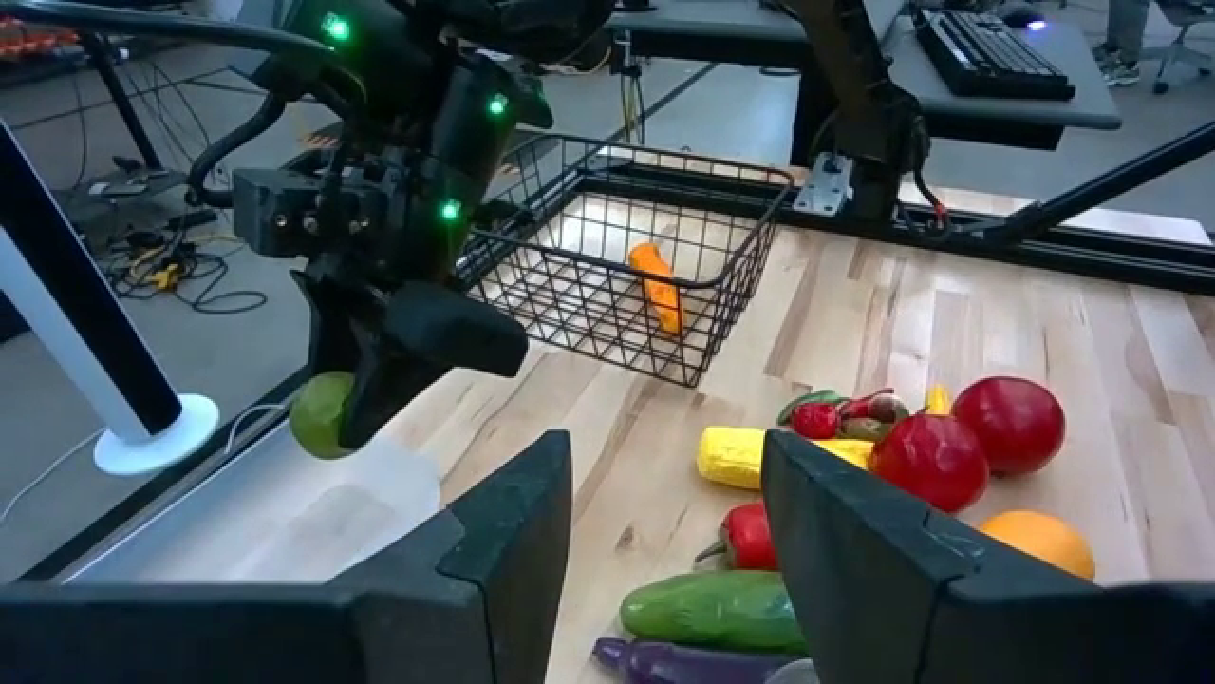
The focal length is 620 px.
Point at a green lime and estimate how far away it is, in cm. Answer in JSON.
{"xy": [317, 407], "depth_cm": 32.2}
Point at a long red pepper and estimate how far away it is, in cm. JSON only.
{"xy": [748, 550], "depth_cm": 36.8}
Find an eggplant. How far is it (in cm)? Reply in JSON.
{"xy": [631, 656], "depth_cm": 32.4}
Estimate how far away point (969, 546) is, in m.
0.065
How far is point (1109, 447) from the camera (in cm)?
45.4
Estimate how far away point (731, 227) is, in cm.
74.1
